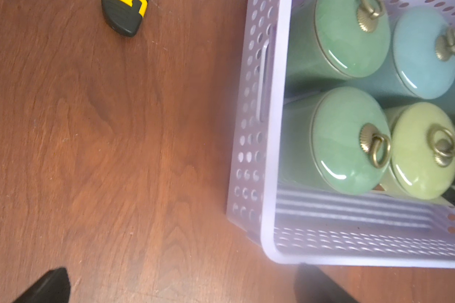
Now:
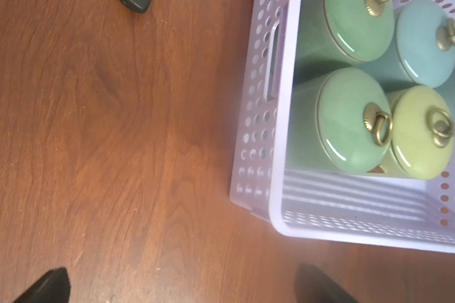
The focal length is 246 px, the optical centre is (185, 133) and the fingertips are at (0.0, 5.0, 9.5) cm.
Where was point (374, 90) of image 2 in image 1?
[371, 109]
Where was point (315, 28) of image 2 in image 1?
[308, 44]
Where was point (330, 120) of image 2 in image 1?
[324, 143]
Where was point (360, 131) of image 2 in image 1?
[356, 152]
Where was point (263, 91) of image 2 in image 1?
[255, 111]
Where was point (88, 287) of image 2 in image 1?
out of view
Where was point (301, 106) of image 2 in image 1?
[296, 126]
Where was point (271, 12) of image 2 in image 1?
[262, 29]
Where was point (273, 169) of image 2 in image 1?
[265, 195]
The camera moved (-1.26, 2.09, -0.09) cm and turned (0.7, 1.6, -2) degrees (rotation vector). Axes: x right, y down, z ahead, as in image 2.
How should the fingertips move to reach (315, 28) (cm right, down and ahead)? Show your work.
Match in image 1: (308, 44)
Lens distortion: small
Without the rotation = (308, 44) rotated by (-0.7, -1.6, 2) degrees = (302, 53)
Parallax in y = 53 - 28 = 25 px
Pixels from centre = 53 - 133 = -80 px
Depth = (focal length * move down - pixels from centre * move ahead) / parallax = (246 * 2.09 - (-80) * (-0.09)) / 25 = (514.14 - 7.2) / 25 = 506.94 / 25 = 20.3 cm
Right of the camera: about 10.8 cm
Down from the camera: about -8.2 cm
From the fingertips = (right, down, depth) - fingertips = (10.8, -8.2, 20.3) - (0.0, 5.0, 9.5) = (10.8, -13.2, 10.8) cm
Would the fingertips close on that exact spot? no
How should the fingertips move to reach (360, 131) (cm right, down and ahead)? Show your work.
Match in image 1: (356, 152)
Lens distortion: small
Without the rotation = (356, 152) rotated by (-0.7, -1.6, 2) degrees = (345, 160)
Parallax in y = 160 - 131 = 29 px
Pixels from centre = 160 - 133 = 27 px
Depth = (focal length * move down - pixels from centre * move ahead) / parallax = (246 * 2.09 - 27 * (-0.09)) / 29 = (514.14 - (-2.43)) / 29 = 516.57 / 29 = 17.8 cm
Right of the camera = (x - centre x) * depth / focal length = (360 - 185) * 17.8 / 246 = 12.7 cm
Down from the camera = (y - centre y) * depth / focal length = (131 - 133) * 17.8 / 246 = -0.1 cm
From the fingertips = (right, down, depth) - fingertips = (12.7, -0.1, 17.8) - (0.0, 5.0, 9.5) = (12.7, -5.1, 8.3) cm
Would the fingertips close on that exact spot? no
